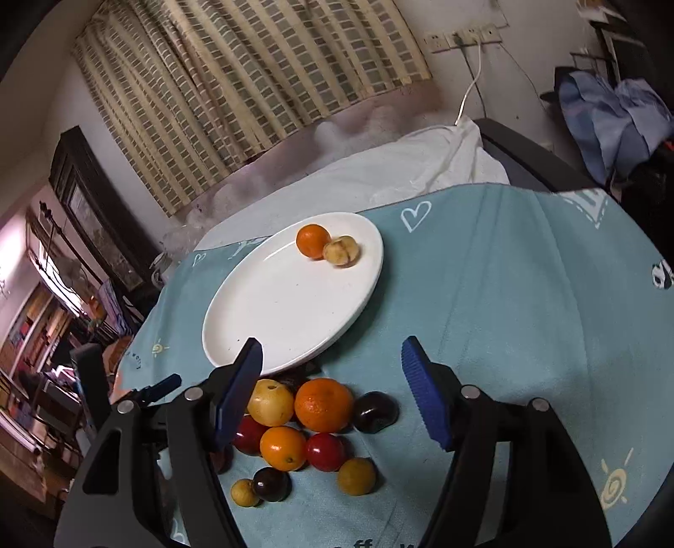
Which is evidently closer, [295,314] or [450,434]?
[450,434]

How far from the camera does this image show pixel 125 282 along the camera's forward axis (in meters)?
1.49

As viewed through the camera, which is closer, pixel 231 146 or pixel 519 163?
pixel 519 163

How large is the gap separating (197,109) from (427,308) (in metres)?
1.12

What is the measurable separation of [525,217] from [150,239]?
6.341 ft

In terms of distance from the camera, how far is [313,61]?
2.282 ft

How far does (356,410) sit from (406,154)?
465 millimetres

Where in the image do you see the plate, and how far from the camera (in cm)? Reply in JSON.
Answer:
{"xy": [269, 320], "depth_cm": 31.1}

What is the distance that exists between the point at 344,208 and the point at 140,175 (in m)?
1.32

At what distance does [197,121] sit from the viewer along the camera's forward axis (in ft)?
2.80

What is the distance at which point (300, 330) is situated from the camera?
27.3 cm

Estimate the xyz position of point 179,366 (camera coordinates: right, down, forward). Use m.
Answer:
(-0.246, 0.145, 0.341)

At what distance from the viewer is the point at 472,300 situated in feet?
0.59

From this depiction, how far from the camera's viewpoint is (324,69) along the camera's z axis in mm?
717

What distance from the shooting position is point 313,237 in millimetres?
341

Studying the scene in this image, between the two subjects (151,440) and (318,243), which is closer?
(151,440)

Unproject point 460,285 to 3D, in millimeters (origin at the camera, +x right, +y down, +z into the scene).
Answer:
(105, 8, 196)

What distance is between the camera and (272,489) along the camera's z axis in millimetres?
143
